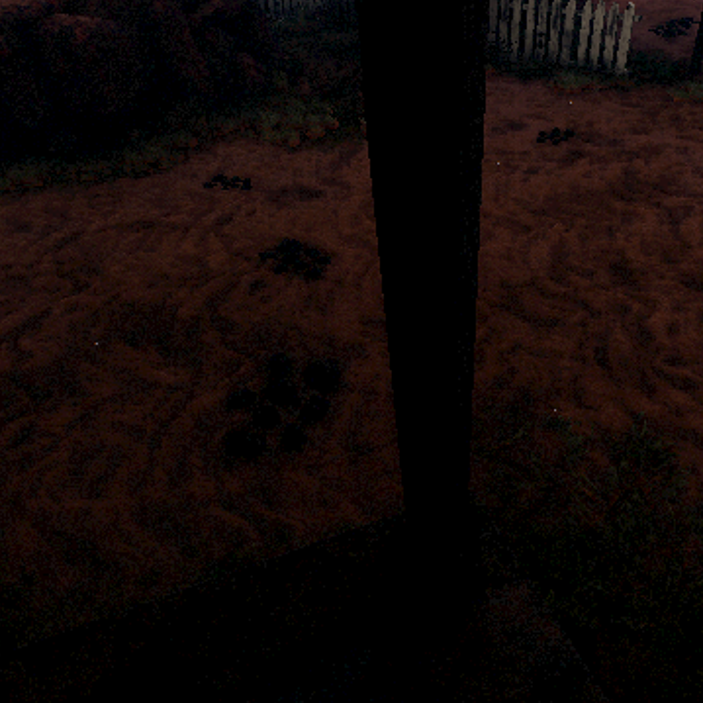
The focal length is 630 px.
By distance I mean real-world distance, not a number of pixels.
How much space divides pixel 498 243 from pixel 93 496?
366cm

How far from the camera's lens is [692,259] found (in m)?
4.88

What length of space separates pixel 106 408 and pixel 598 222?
4330 mm

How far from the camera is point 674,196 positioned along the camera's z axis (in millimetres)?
5754

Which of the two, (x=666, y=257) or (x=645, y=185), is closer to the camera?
(x=666, y=257)

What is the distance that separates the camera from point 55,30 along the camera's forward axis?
7.23 meters

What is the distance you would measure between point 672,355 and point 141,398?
342 cm

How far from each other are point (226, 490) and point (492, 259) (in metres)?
2.93

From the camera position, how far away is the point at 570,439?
11.2 ft

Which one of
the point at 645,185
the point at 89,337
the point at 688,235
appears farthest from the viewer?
the point at 645,185

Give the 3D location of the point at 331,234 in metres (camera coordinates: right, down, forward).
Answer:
(-0.16, -1.07, 5.71)

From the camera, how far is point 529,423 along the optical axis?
346 cm

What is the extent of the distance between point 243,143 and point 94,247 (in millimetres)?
2786

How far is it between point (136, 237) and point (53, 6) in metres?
3.64

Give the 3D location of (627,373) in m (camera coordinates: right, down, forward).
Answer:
(1.76, 0.14, 3.86)

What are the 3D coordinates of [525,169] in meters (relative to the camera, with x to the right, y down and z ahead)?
(1.88, -1.96, 6.57)

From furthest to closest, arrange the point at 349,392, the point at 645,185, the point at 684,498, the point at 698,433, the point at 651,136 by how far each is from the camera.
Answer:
1. the point at 651,136
2. the point at 645,185
3. the point at 349,392
4. the point at 698,433
5. the point at 684,498

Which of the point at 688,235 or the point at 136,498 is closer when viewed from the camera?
the point at 136,498

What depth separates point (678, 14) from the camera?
40.0 feet

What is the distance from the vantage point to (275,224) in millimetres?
5959

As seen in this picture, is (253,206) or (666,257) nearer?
(666,257)

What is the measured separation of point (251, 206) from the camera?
6.27m

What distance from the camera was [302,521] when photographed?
3.18 metres
